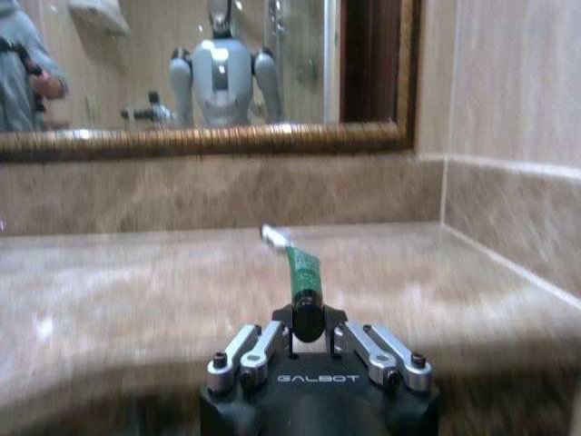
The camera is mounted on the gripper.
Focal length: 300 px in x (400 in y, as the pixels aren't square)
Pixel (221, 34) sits 99.0 cm from the camera.
